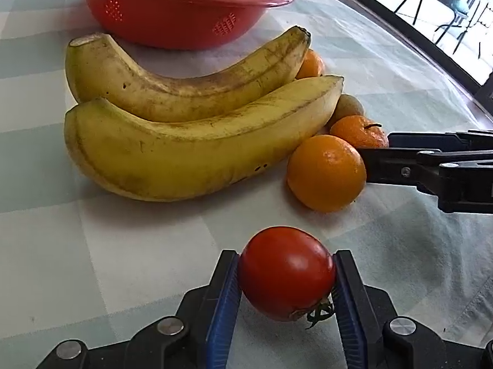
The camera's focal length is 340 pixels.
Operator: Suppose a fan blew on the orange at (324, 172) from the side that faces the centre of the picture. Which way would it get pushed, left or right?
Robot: right
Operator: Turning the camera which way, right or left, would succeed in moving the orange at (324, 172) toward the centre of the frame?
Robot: right
